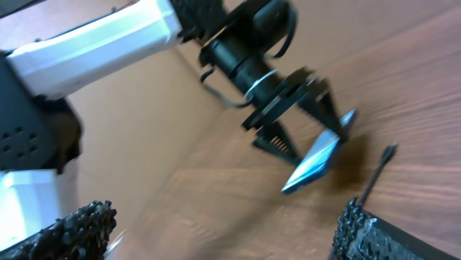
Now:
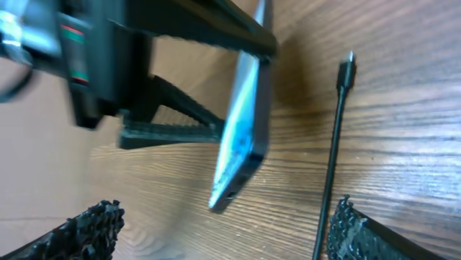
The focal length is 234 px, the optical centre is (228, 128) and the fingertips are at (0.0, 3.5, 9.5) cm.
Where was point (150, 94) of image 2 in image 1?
[272, 129]
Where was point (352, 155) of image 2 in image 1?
[379, 194]
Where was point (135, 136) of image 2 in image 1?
[263, 144]
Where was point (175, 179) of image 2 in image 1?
[248, 197]
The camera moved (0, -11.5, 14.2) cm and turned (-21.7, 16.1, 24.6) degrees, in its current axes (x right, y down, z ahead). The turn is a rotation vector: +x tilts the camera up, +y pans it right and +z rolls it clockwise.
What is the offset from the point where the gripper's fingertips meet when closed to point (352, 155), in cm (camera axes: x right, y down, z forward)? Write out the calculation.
Same point in image 1: (379, 194)
Lens distortion: small
Corrected for the turn = (379, 194) rotated by (21.7, -16.1, -24.6) degrees = (295, 55)
Disparity in y = 55 - 155 = -100 px
Pixels from centre = 55 - 128 = -73 px
Depth = (focal length * move down - pixels from centre * move ahead) / disparity = (234 * (-11.5) - (-73) * 14.2) / (-100) = (-2691 - (-1036.6)) / (-100) = -1654.4 / (-100) = 16.5 cm
Right of the camera = (x - centre x) * depth / focal length = (352 - 228) * 16.5 / 234 = 8.7 cm
Down from the camera = (y - centre y) * depth / focal length = (155 - 128) * 16.5 / 234 = 1.9 cm
Offset = (right, down, depth) - fingertips = (8.7, 1.9, 16.5) - (0.0, 3.5, 9.5) = (8.7, -1.6, 7.0) cm
Between the fingers? no
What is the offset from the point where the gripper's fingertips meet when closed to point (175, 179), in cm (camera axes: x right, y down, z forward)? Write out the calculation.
Same point in image 1: (248, 197)
Lens distortion: small
Corrected for the turn = (248, 197) rotated by (21.7, -16.1, -24.6) degrees = (191, 109)
Disparity in y = 109 - 179 = -70 px
Pixels from centre = 109 - 128 = -19 px
Depth = (focal length * move down - pixels from centre * move ahead) / disparity = (234 * (-11.5) - (-19) * 14.2) / (-70) = (-2691 - (-269.8)) / (-70) = -2421.2 / (-70) = 34.6 cm
Right of the camera = (x - centre x) * depth / focal length = (175 - 228) * 34.6 / 234 = -7.8 cm
Down from the camera = (y - centre y) * depth / focal length = (179 - 128) * 34.6 / 234 = 7.5 cm
Offset = (right, down, depth) - fingertips = (-7.8, 7.5, 34.6) - (0.0, 3.5, 9.5) = (-7.8, 4.0, 25.1) cm
Between the fingers? no
